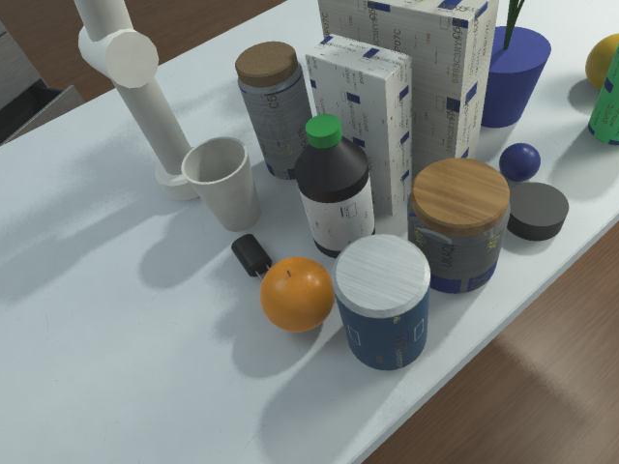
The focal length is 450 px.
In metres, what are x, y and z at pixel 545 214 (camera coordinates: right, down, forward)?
(0.235, -0.018, 0.436)

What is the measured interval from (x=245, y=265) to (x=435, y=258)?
0.198 m

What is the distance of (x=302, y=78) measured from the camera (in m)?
0.477

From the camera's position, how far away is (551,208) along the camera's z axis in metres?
0.439

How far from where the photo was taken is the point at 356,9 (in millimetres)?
417

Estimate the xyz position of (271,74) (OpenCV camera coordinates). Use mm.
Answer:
(-38, -156, 448)

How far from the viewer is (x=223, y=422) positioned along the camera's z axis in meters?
0.395

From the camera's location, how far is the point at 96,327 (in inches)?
18.99

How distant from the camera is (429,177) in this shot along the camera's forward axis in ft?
1.264

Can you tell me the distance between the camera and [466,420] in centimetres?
110.5

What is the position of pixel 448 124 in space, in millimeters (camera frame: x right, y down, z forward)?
(139, -108, 442)

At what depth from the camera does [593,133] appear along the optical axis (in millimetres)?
512

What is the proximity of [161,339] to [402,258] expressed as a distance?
267 mm

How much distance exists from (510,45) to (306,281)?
1.213ft

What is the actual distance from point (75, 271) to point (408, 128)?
411mm

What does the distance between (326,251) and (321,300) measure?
3.57 inches

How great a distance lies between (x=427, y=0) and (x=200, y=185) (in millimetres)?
271

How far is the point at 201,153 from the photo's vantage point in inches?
19.56
